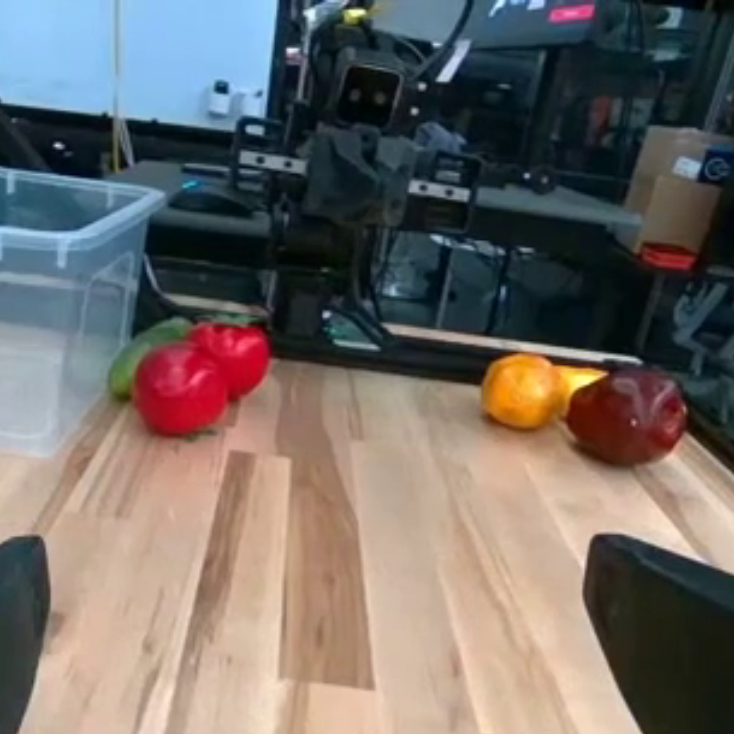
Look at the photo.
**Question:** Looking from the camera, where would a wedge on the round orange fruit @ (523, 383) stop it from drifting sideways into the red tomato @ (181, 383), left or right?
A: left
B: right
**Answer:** A

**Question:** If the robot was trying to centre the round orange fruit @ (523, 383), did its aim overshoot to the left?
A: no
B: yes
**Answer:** B

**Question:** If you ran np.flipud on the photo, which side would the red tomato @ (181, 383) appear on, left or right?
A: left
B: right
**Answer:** A

